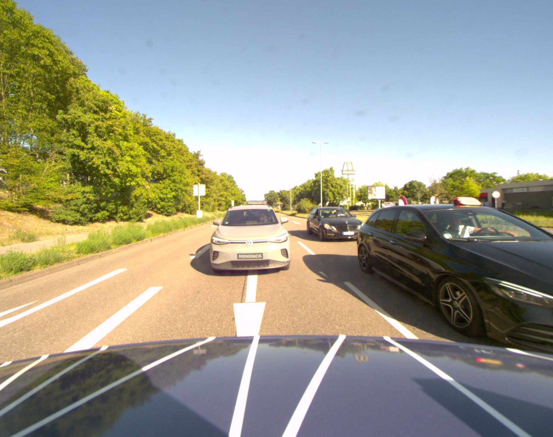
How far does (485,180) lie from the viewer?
6577cm

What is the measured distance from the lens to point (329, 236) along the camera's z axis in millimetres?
10492

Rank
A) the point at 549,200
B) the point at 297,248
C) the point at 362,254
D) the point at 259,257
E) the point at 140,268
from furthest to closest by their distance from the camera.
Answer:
1. the point at 549,200
2. the point at 297,248
3. the point at 140,268
4. the point at 362,254
5. the point at 259,257

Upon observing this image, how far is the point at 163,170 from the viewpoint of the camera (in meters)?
26.8

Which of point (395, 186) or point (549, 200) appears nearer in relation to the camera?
point (549, 200)

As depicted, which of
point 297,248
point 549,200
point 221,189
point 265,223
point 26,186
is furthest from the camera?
point 221,189

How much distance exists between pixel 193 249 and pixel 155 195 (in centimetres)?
1336

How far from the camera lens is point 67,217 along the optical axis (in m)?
13.5

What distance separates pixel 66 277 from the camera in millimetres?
6390

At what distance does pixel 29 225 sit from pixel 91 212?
327cm

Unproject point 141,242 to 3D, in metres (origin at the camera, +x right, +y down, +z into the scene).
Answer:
(-6.40, 1.14, 11.51)

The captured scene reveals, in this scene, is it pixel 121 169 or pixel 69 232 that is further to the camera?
pixel 121 169

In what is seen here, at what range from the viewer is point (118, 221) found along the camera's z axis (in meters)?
18.3

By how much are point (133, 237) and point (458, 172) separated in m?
79.2

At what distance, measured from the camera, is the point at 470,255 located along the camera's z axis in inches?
137

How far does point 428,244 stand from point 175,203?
2857cm

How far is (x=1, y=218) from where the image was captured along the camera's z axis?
11.1 m

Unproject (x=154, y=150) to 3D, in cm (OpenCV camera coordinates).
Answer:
(-1396, -780, 2757)

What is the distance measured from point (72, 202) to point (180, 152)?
20.3 metres

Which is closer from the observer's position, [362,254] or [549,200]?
[362,254]

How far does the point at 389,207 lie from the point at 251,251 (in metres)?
66.5

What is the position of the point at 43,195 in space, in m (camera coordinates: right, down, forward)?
(-12.55, -1.20, 12.59)

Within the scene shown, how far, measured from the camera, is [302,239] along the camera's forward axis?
12.8m
